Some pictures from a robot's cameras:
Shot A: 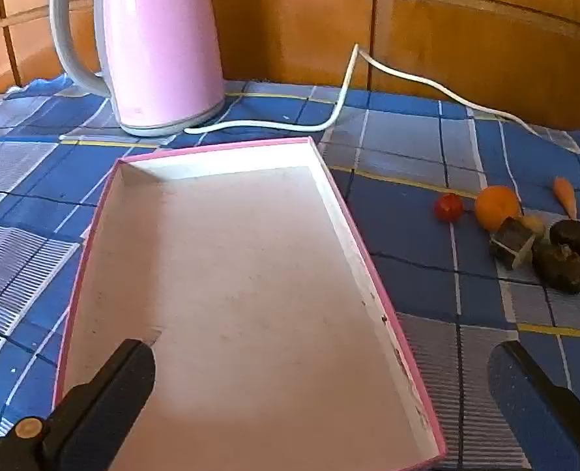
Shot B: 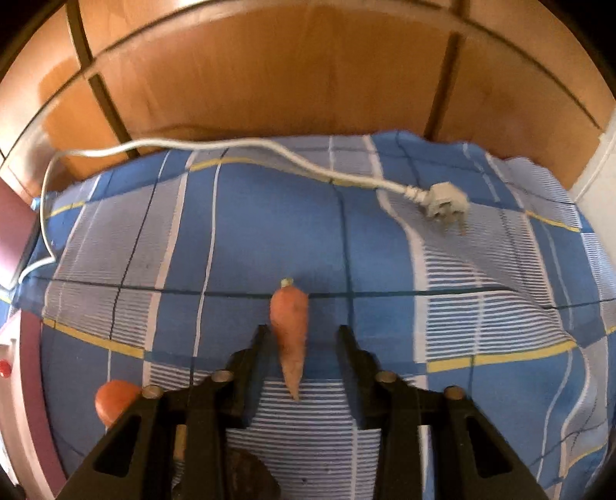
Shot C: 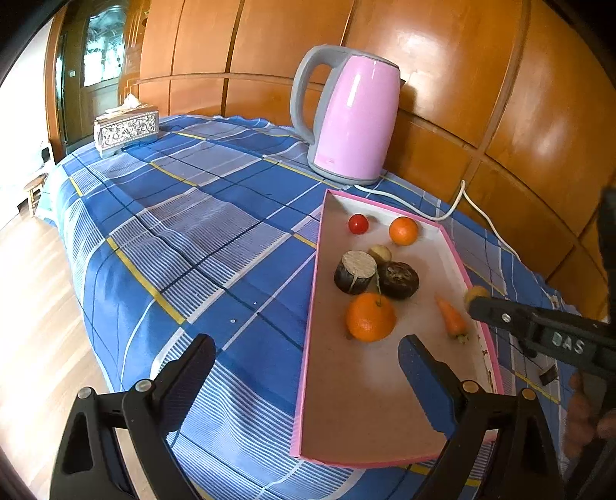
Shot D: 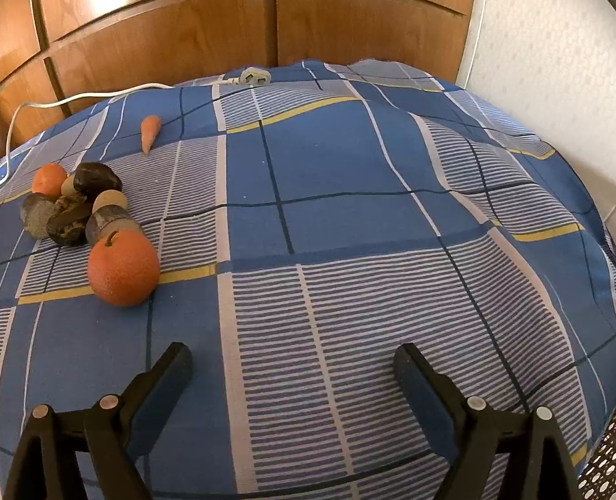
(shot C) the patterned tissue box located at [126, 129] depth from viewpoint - 363 mm.
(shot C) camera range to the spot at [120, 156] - 371 mm.
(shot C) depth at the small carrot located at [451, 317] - 210 mm.
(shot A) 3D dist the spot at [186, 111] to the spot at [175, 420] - 347 mm.
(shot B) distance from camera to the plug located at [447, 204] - 145 mm.
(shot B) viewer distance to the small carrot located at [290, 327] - 120 mm.
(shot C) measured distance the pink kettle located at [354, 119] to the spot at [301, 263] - 262 mm.
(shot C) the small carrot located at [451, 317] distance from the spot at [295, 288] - 165 mm.
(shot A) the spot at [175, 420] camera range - 197 mm.
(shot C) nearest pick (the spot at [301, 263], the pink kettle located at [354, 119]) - The spot at [301, 263].
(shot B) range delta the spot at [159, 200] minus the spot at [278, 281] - 37 mm.
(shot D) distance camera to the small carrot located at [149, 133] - 218 mm.
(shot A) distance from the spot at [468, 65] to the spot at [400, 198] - 285 mm.
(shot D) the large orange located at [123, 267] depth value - 103 mm.
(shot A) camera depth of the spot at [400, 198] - 354 mm.
